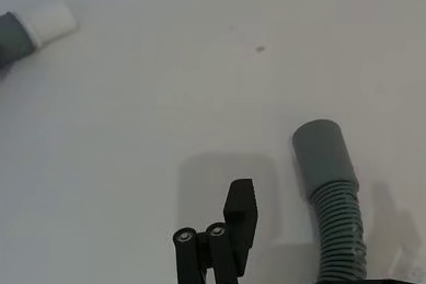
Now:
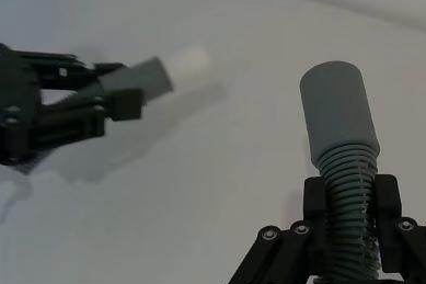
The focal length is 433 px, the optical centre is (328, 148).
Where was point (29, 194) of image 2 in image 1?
out of view
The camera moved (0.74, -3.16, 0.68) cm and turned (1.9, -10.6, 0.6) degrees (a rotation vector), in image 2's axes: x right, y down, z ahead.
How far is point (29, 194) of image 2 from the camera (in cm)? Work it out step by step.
Same point in image 1: out of view, so can't triangulate
Depth ≈ 28.9 cm
